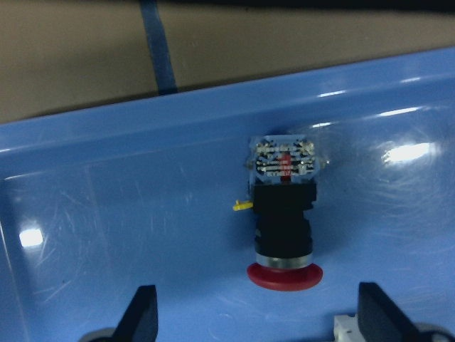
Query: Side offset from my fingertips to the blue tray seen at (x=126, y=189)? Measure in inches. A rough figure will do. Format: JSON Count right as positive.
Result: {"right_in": -3}
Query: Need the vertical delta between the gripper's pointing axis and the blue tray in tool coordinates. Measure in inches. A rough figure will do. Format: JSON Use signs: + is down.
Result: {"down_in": -2}
